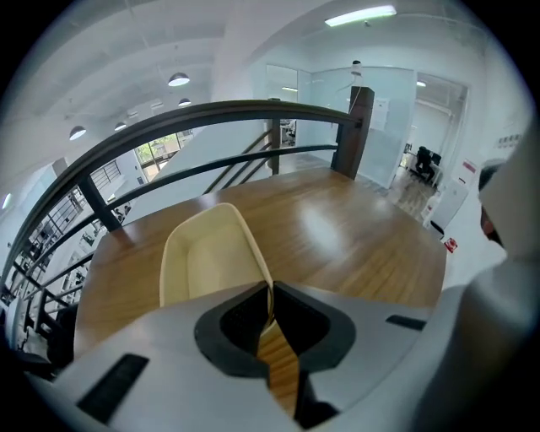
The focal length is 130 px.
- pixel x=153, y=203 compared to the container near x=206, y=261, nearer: the container near x=206, y=261
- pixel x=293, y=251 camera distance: 9.7 inches
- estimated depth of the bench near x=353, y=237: 10.3 inches
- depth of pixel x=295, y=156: 146.0 inches
